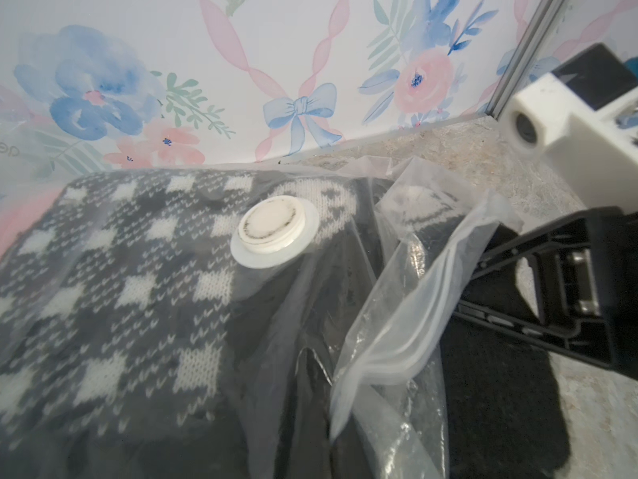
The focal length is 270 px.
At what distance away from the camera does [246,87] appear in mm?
447

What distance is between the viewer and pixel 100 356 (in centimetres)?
14.3

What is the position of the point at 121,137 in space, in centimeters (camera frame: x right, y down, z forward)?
(-30.7, -15.0, 43.5)

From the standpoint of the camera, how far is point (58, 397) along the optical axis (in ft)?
0.433

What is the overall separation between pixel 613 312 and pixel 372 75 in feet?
1.683

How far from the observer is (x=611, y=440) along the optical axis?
0.933 feet

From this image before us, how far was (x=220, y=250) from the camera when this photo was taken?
0.593 ft

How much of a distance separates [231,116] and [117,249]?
353 millimetres

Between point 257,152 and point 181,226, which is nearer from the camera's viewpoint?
point 181,226

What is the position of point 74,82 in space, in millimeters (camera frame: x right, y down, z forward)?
(-321, -195, 372)

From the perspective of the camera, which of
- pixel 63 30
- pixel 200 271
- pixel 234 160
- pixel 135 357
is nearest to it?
pixel 135 357

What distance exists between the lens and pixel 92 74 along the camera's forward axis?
372 millimetres

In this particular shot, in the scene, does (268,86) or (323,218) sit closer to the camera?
(323,218)

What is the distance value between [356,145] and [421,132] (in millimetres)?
158

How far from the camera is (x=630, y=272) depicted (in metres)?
0.106

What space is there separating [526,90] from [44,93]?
53.2cm

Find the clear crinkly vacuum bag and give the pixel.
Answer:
[408,323]

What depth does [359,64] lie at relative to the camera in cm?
48.4
